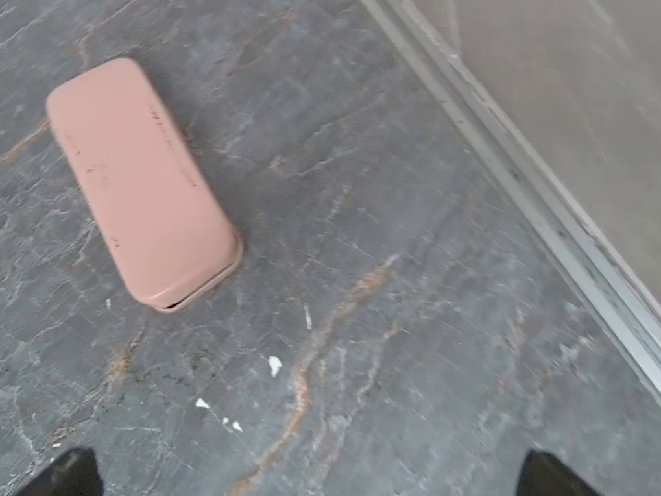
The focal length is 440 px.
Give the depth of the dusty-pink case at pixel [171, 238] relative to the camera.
26.4 centimeters
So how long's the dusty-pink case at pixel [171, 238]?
16.7 centimeters
